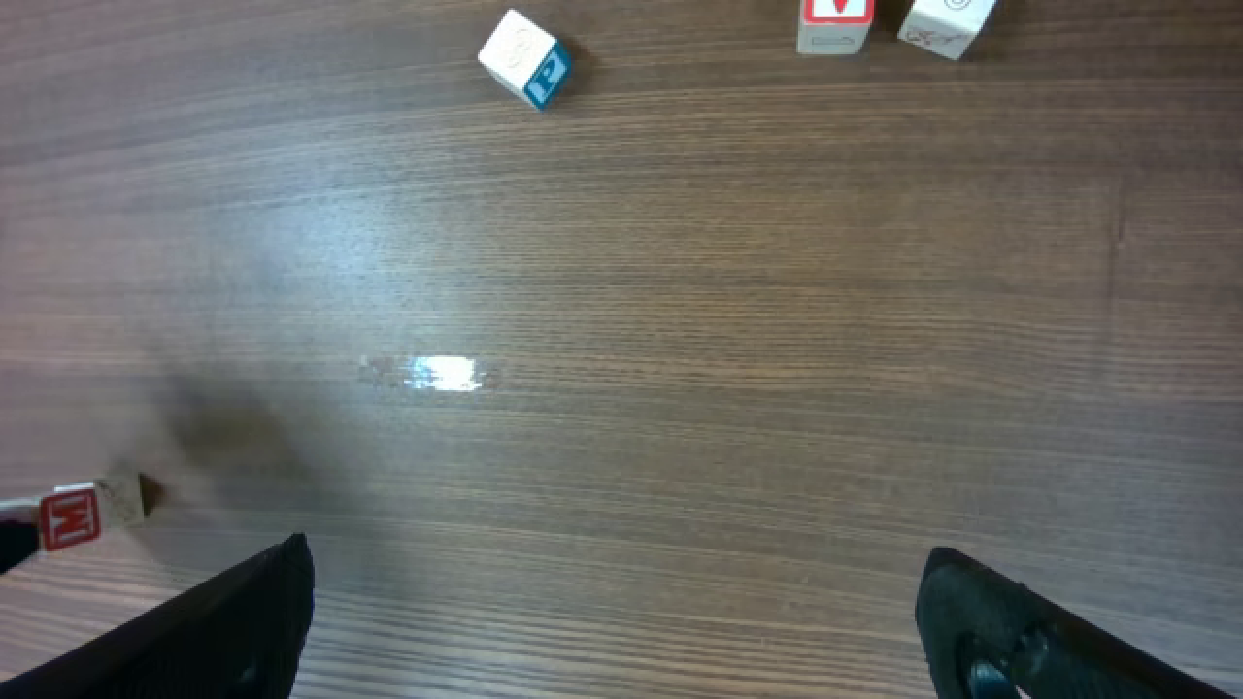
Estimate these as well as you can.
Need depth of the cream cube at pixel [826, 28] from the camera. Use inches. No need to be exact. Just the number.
11
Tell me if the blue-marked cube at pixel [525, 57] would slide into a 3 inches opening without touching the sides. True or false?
true
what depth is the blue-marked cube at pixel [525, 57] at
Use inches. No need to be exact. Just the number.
12
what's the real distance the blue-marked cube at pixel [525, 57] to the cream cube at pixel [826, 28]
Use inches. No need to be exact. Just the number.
6
